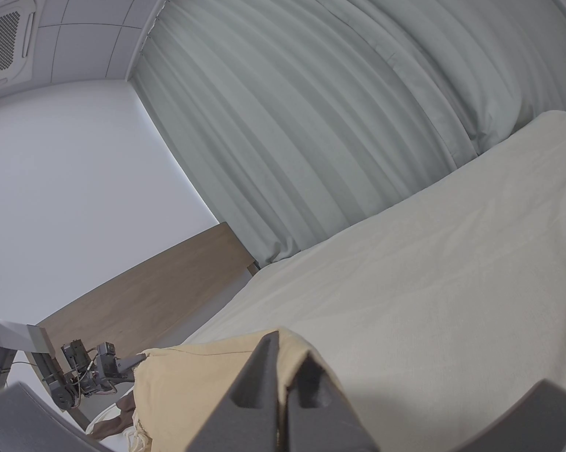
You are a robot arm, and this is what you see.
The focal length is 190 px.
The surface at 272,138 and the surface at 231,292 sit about 99.8cm from each other.
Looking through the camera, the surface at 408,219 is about 57.3cm away.
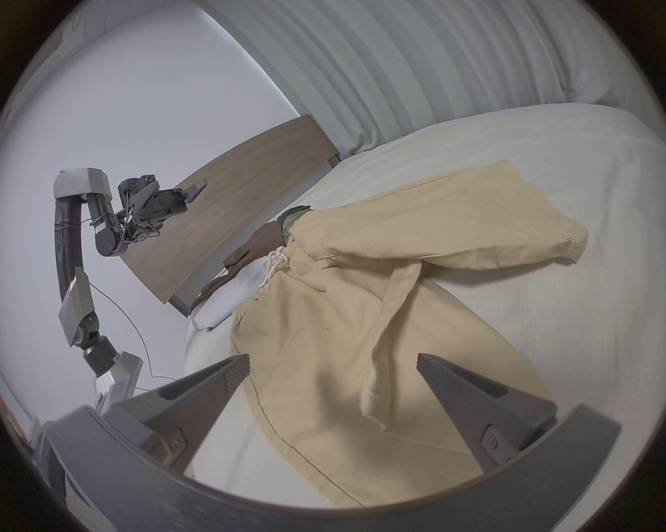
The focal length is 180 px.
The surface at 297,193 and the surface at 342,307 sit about 109.2cm from each other.
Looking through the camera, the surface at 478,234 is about 11.4cm away.
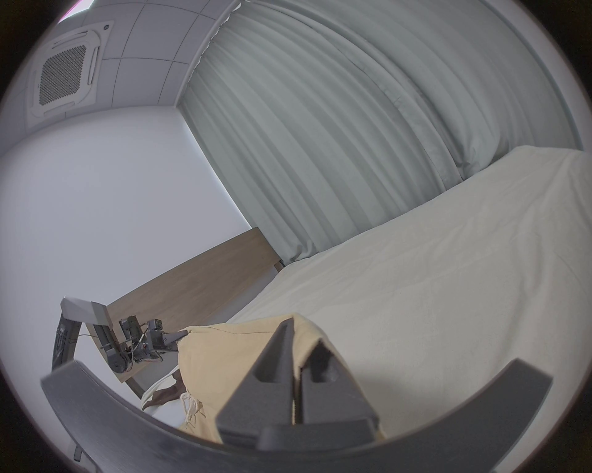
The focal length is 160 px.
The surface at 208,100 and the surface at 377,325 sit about 213.9cm from each other.
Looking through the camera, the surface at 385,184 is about 84.4cm away.
